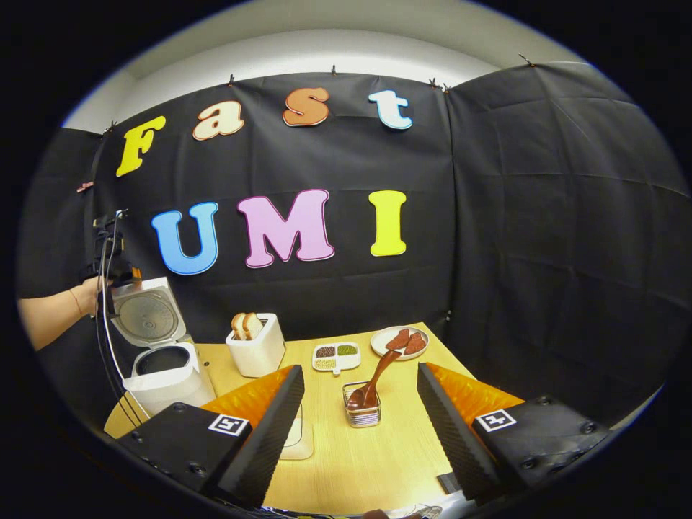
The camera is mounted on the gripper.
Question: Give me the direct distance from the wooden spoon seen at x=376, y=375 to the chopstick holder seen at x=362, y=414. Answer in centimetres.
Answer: 10.6 centimetres

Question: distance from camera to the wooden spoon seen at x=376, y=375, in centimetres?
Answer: 43.8 centimetres

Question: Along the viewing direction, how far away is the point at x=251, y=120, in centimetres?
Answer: 76.8 centimetres

